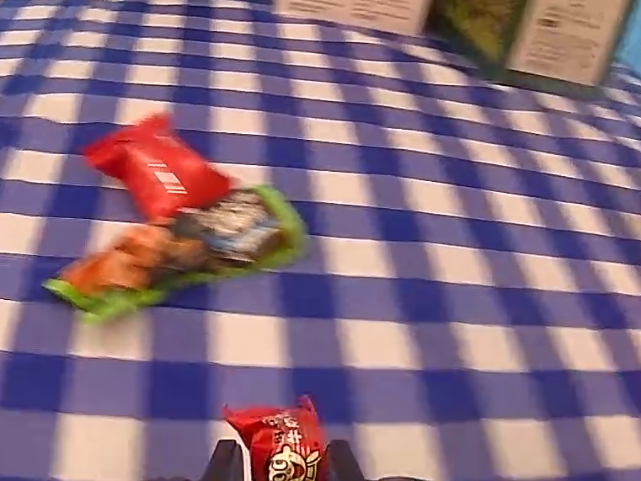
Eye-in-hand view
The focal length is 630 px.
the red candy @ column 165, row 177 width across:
3.6 centimetres.
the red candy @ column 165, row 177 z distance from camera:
29.0 centimetres.
